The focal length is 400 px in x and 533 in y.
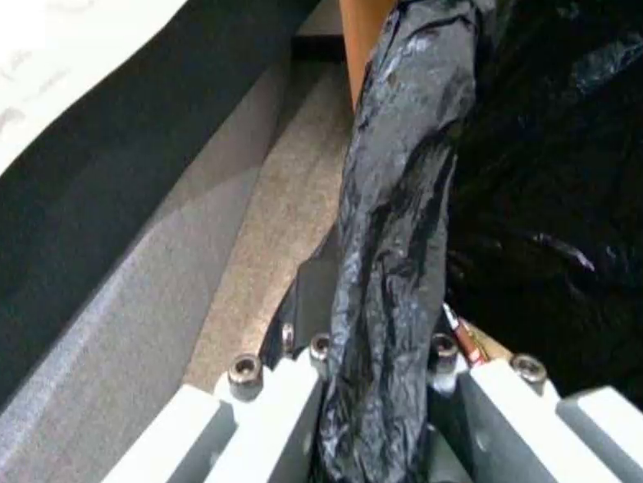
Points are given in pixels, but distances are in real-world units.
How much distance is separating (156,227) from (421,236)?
1.369 ft

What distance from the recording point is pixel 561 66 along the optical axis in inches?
6.84

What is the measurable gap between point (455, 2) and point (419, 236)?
2.12 inches

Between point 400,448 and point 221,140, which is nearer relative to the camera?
point 400,448

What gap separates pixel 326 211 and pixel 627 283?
1.624ft

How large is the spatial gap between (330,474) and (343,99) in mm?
827

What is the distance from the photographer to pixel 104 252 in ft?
1.26

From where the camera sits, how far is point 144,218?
42.6 centimetres

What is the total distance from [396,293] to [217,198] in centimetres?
53.3

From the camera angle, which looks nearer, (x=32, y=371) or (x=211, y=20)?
(x=32, y=371)

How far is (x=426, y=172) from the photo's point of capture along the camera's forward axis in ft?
0.33

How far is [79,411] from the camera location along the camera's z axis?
0.37 metres

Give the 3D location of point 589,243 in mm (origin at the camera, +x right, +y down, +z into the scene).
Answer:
(139, 1, 206)

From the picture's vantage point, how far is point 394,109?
0.346ft

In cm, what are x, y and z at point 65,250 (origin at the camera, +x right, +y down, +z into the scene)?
(-22.3, 0.6, 34.3)

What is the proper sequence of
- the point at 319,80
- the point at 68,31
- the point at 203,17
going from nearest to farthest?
the point at 68,31 < the point at 203,17 < the point at 319,80

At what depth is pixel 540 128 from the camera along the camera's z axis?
0.623 ft

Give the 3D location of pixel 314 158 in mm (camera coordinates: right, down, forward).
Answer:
(-13, -119, 765)

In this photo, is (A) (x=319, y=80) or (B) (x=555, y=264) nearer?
(B) (x=555, y=264)

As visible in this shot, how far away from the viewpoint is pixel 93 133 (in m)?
0.34

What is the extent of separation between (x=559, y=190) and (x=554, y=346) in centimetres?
6.5

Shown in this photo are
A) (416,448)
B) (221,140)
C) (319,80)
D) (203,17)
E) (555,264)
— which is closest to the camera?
(416,448)

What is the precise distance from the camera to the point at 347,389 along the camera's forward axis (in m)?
0.09
